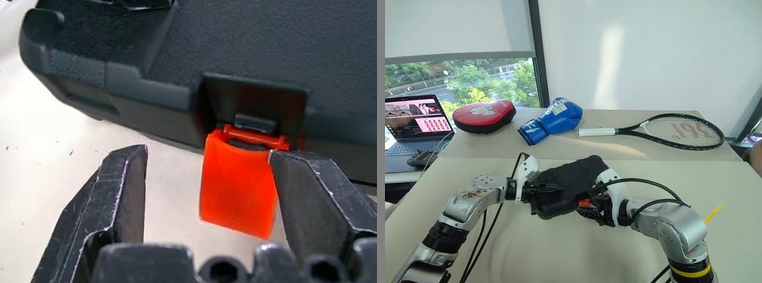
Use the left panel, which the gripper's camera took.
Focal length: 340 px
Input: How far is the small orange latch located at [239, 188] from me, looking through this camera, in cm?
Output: About 11.8 cm.
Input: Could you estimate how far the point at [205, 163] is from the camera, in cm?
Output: 12.0 cm from the camera.
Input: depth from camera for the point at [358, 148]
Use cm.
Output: The point at [358, 148] sits about 9.3 cm away.
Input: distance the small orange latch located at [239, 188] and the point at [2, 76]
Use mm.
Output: About 187 mm apart.
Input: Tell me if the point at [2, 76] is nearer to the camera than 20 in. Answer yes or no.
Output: yes
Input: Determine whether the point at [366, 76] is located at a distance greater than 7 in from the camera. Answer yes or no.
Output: no
